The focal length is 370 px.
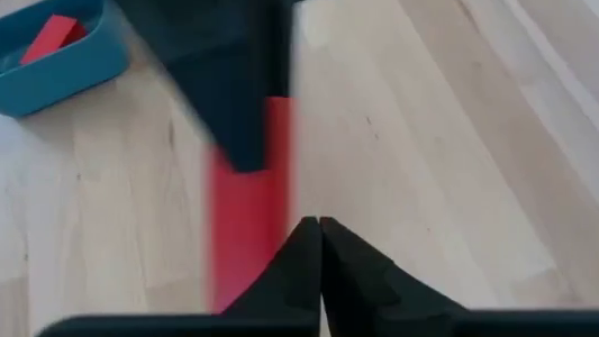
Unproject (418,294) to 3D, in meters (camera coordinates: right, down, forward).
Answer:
(0.021, 0.022, 0.064)

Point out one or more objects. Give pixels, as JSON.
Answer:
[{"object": "block", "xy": [250, 236]}]

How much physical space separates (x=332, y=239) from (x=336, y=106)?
0.763 ft

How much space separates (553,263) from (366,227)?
12.5 centimetres

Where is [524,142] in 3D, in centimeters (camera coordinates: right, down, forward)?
(17.1, -2.0, 28.5)

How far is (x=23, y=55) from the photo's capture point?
34.3 cm

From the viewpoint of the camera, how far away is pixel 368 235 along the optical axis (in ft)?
0.88

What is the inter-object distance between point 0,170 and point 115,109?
0.12 m

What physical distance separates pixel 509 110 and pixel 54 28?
1.331ft

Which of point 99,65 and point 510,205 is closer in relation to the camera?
point 510,205

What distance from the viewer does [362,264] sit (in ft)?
0.25

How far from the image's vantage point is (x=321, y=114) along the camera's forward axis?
308mm

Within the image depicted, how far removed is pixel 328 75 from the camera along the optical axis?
32.2cm

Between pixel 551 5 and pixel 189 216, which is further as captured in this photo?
pixel 551 5

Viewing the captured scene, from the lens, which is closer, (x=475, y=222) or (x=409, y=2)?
(x=475, y=222)

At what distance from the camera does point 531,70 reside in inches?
12.14

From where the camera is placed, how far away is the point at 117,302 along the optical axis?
261 mm

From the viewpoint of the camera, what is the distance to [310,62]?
1.077 ft
